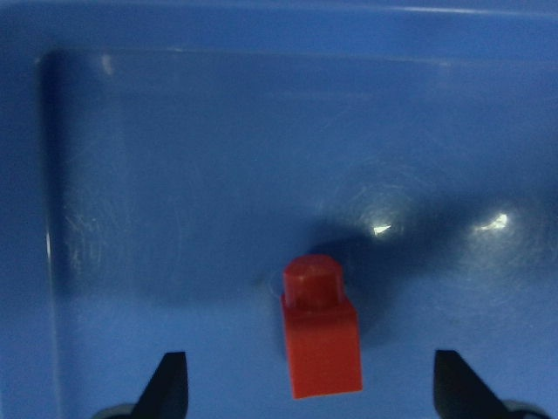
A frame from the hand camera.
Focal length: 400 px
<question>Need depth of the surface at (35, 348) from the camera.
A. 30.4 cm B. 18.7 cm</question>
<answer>B. 18.7 cm</answer>
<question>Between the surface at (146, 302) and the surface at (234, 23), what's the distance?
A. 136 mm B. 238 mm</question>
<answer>A. 136 mm</answer>
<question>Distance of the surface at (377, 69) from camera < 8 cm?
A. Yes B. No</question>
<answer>B. No</answer>
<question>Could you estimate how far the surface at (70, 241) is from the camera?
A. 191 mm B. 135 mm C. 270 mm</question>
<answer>A. 191 mm</answer>
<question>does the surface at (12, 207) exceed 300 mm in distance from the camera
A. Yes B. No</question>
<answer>B. No</answer>
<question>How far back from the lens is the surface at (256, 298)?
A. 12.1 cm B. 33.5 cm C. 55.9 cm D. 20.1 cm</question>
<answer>D. 20.1 cm</answer>
